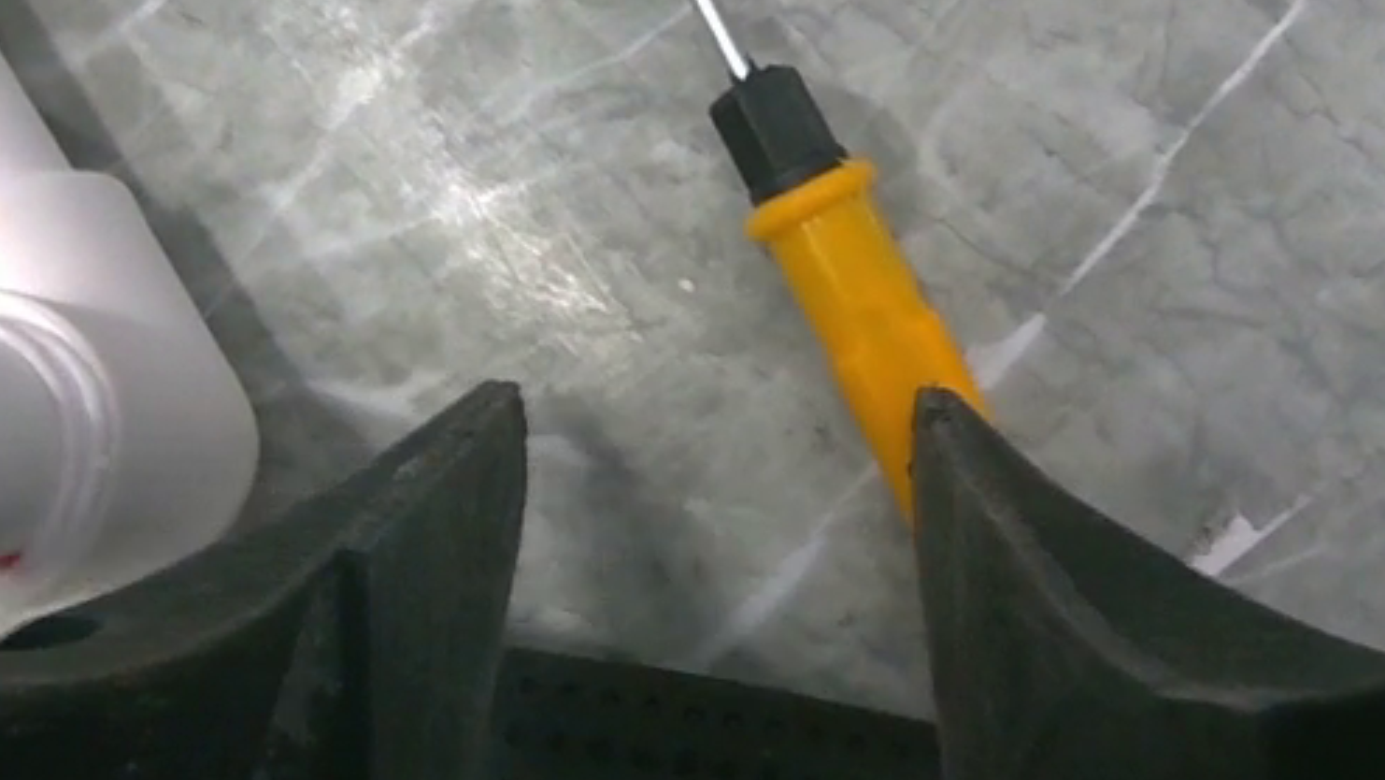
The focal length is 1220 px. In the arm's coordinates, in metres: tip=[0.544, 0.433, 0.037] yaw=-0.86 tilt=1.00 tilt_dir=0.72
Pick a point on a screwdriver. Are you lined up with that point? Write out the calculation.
Screwdriver: pixel (814, 223)
Spot straight below the gripper: (721, 412)
Gap right in the picture: about 0.013 m
Gap up in the picture: about 0.024 m
Picture right, in the arm's axes = (cos(yaw), sin(yaw)) = (cos(-0.86), sin(-0.86)) = (0.652, -0.758)
Picture up, in the arm's axes = (-sin(yaw), cos(yaw)) = (0.758, 0.652)
Move = gap right * picture right + gap up * picture up = 0.013 * (0.652, -0.758) + 0.024 * (0.758, 0.652) = (0.027, 0.006) m
Goal = tip + move = (0.544, 0.433) + (0.027, 0.006) = (0.571, 0.439) m
Distance to move = sqrt(0.027^2 + 0.006^2) = 0.028 m
Lined up (within 0.02 m)? 0.028 >= 0.02, so no
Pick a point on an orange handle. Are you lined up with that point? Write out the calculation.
Orange handle: pixel (881, 332)
Spot straight below the gripper: (721, 412)
Gap right in the picture: about 0.022 m
Gap up in the picture: about 0.010 m
Picture right, in the arm's axes = (cos(yaw), sin(yaw)) = (cos(-0.86), sin(-0.86)) = (0.652, -0.758)
Picture up, in the arm's axes = (-sin(yaw), cos(yaw)) = (0.758, 0.652)
Move = gap right * picture right + gap up * picture up = 0.022 * (0.652, -0.758) + 0.010 * (0.758, 0.652) = (0.022, -0.010) m
Goal = tip + move = (0.544, 0.433) + (0.022, -0.010) = (0.566, 0.423) m
Distance to move = sqrt(0.022^2 + (-0.010)^2) = 0.024 m
Lined up (within 0.02 m)? 0.024 >= 0.02, so no
